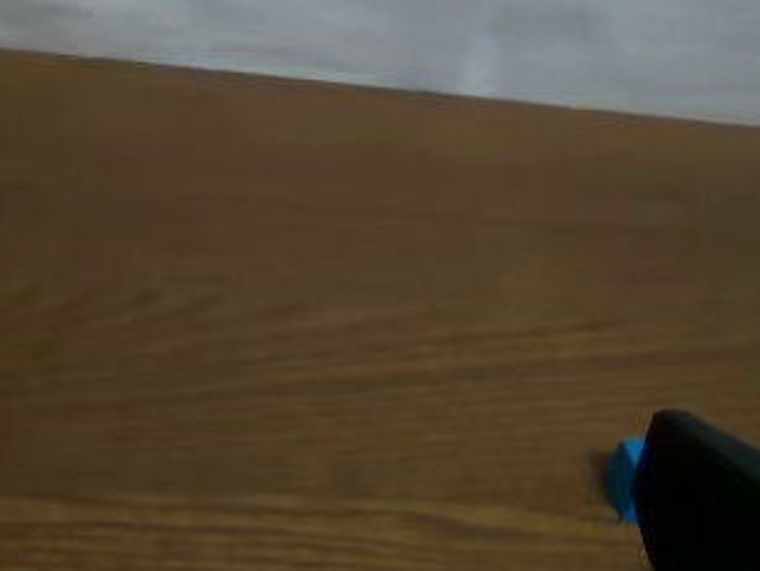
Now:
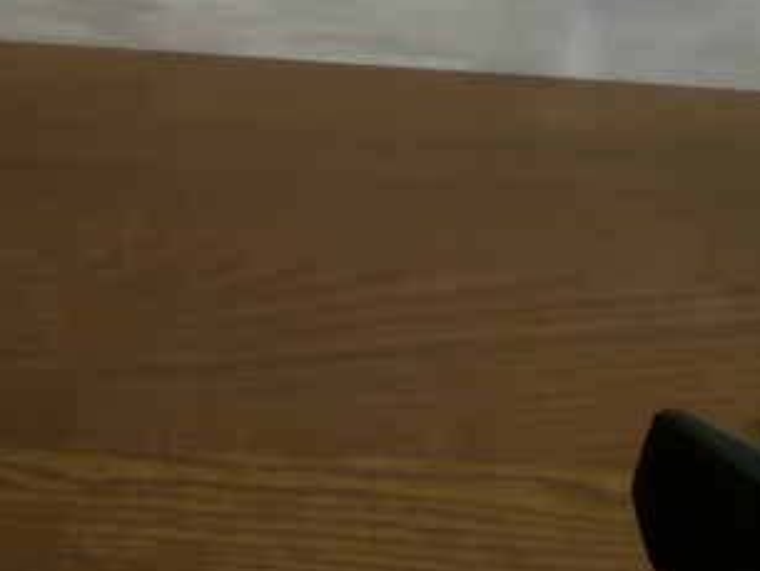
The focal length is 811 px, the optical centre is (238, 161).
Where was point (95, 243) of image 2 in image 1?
[12, 274]
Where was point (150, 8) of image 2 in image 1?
[70, 15]
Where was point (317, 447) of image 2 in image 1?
[212, 486]
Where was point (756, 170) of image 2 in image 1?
[620, 201]
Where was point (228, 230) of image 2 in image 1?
[138, 261]
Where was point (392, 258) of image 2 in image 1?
[290, 291]
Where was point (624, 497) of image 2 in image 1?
[472, 528]
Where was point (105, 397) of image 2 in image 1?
[20, 439]
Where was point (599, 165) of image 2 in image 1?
[484, 194]
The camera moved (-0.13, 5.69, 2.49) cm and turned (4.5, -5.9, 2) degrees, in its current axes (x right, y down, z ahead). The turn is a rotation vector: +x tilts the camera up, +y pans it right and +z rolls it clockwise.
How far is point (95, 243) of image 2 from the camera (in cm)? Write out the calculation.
Same point in image 1: (12, 274)
Lens distortion: small
With the camera's turn undone = (12, 274) rotated by (-4.5, 5.9, -2) degrees = (102, 343)
Disparity in y = 343 − 243 = 100 px
Pixels from centre = 343 − 161 = 182 px
Depth = (focal length × move down − pixels from centre × move ahead) ÷ disparity = (811 × 5.69 − 182 × 2.49) ÷ 100 = (4614.59 − 453.18) ÷ 100 = 4161.41 ÷ 100 = 41.6 cm
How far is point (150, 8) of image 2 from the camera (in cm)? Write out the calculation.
Same point in image 1: (70, 15)
Lens distortion: small
With the camera's turn undone = (70, 15) rotated by (-4.5, 5.9, -2) degrees = (153, 86)
Disparity in y = 86 − 8 = 78 px
Pixels from centre = 86 − 161 = -75 px
Depth = (focal length × move down − pixels from centre × move ahead) ÷ disparity = (811 × 5.69 − (-75) × 2.49) ÷ 78 = (4614.59 − (-186.75)) ÷ 78 = 4801.34 ÷ 78 = 61.6 cm
